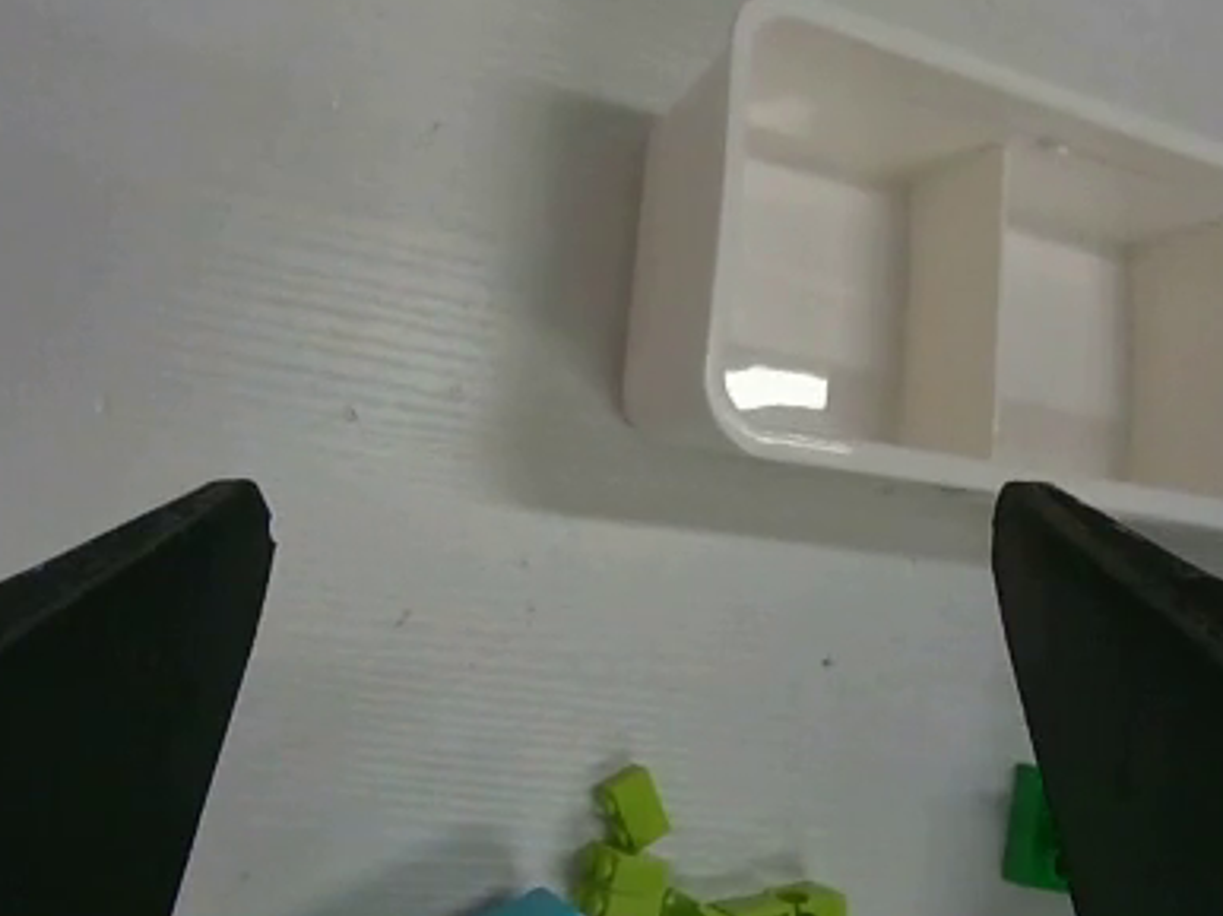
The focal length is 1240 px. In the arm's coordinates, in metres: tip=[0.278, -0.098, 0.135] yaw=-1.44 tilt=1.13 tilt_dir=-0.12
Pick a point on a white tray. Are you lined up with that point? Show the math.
White tray: pixel (929, 267)
Where the gripper would land if lowered straight down: (382, 550)
Gap right in the image ≈ 0.138 m
Gap up in the image ≈ 0.076 m
Image right, in the arm's axes = (cos(yaw), sin(yaw)) = (cos(-1.44), sin(-1.44)) = (0.130, -0.991)
Image up, in the arm's axes = (-sin(yaw), cos(yaw)) = (0.991, 0.130)
Move = gap right × image right + gap up × image up = 0.138 × (0.130, -0.991) + 0.076 × (0.991, 0.130) = (0.093, -0.127) m
New position = tip + move = (0.278, -0.098) + (0.093, -0.127) = (0.371, -0.225) m
Length of the move = √(0.093² + (-0.127)²) = 0.157 m
Lined up (within 0.02 m)? 0.157 ≥ 0.02, so no
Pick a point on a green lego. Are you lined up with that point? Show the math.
Green lego: pixel (628, 797)
Where the gripper would land if lowered straight down: (382, 550)
Gap right in the image ≈ 0.056 m
Gap up in the image ≈ -0.054 m
Image right, in the arm's axes = (cos(yaw), sin(yaw)) = (cos(-1.44), sin(-1.44)) = (0.130, -0.991)
Image up, in the arm's axes = (-sin(yaw), cos(yaw)) = (0.991, 0.130)
Move = gap right × image right + gap up × image up = 0.056 × (0.130, -0.991) + (-0.054) × (0.991, 0.130) = (-0.046, -0.063) m
New position = tip + move = (0.278, -0.098) + (-0.046, -0.063) = (0.232, -0.161) m
Length of the move = √((-0.046)² + (-0.063)²) = 0.078 m
Lined up (within 0.02 m)? 0.078 ≥ 0.02, so no
